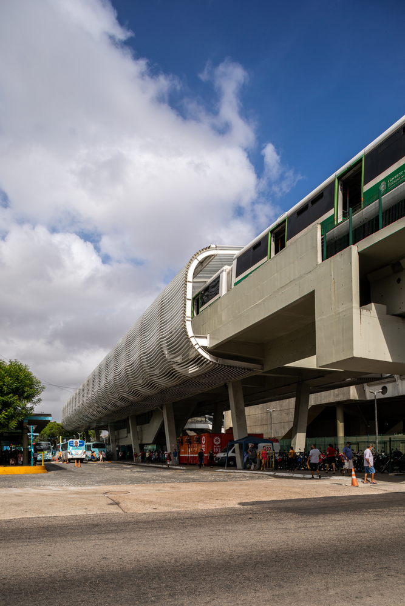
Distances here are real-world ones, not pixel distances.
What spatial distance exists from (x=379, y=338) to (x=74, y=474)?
61.3 ft

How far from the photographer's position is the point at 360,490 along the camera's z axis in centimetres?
1584

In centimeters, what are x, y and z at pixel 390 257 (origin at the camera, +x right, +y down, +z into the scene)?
(734, -179, 1886)

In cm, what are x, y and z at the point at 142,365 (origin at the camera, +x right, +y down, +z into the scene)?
(-505, 533, 4091)

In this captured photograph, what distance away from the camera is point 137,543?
7.36m

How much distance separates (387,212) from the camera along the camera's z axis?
1752cm

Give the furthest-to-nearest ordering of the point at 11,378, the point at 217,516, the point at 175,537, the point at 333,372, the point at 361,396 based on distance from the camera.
1. the point at 361,396
2. the point at 11,378
3. the point at 333,372
4. the point at 217,516
5. the point at 175,537

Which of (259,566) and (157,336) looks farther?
(157,336)

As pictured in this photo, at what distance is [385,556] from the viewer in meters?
6.29

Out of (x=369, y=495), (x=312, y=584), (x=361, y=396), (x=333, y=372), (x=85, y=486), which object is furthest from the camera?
(x=361, y=396)

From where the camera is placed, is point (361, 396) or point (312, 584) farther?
point (361, 396)

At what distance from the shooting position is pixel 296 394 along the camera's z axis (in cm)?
3659

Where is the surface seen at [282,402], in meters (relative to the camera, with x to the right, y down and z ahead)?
(11.02, 13.65, 66.31)

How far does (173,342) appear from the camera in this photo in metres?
33.9

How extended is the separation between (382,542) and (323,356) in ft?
41.1

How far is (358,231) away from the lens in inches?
738

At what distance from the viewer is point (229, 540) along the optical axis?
7.44 metres

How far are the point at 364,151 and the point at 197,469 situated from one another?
2446cm

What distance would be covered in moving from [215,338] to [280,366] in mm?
4404

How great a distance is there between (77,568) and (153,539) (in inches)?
77.0

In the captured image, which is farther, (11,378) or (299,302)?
(11,378)

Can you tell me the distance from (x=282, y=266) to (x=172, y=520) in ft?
52.0

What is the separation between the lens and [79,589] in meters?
5.07
